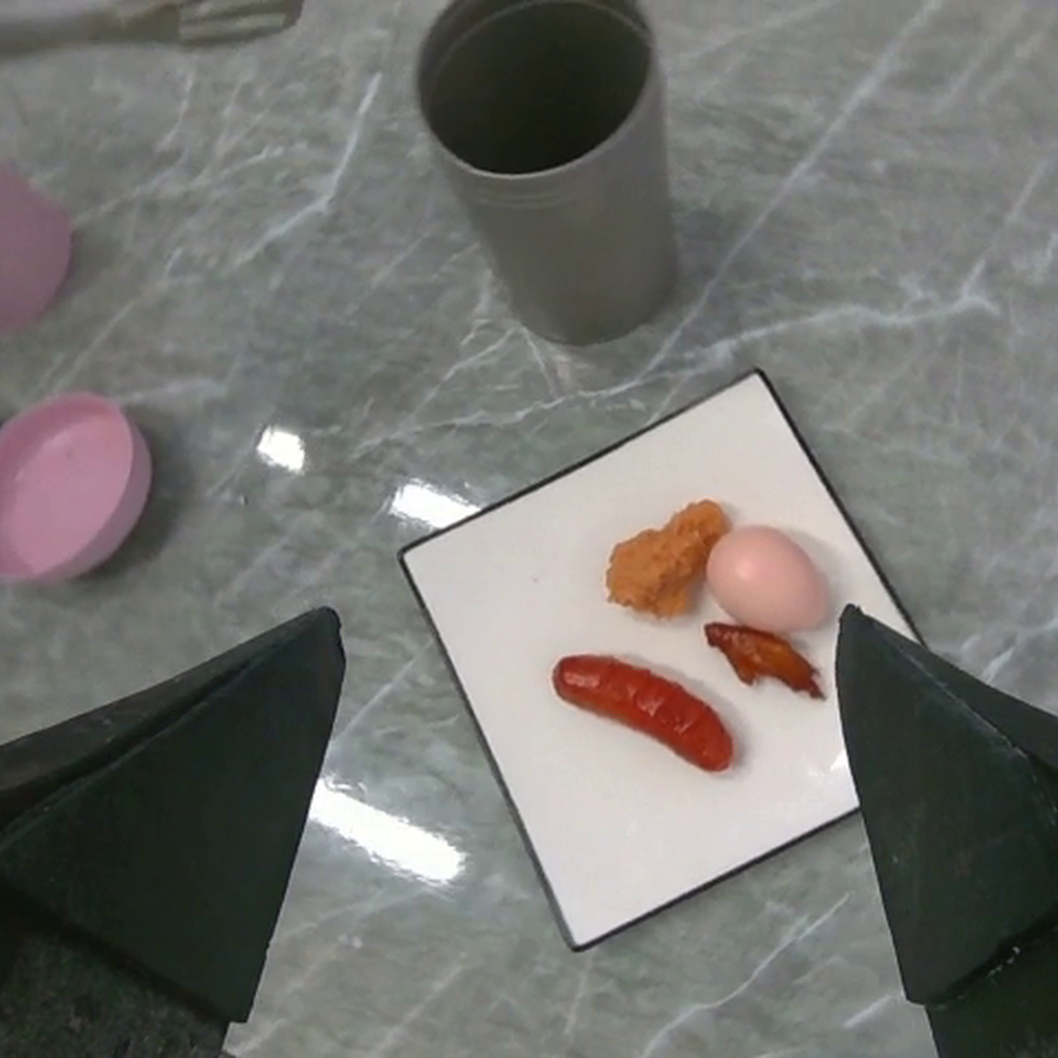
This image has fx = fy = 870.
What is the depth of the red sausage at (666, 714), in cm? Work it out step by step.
Physical size ~ 9.2 cm
Endpoints: (558, 661), (732, 747)
Size in pixels = sqrt((732 - 558)**2 + (747 - 661)**2) = 194 px
Depth = focal length * physical size / size in pixels = 870 * 9.2 / 194 = 41.3 cm
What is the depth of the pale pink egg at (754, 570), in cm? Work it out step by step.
Physical size ~ 5.9 cm
Endpoints: (722, 538), (811, 627)
Size in pixels = sqrt((811 - 722)**2 + (627 - 538)**2) = 126 px
Depth = focal length * physical size / size in pixels = 870 * 5.9 / 126 = 40.7 cm
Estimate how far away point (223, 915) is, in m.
0.106
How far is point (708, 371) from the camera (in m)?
0.479
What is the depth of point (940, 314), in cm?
47.2
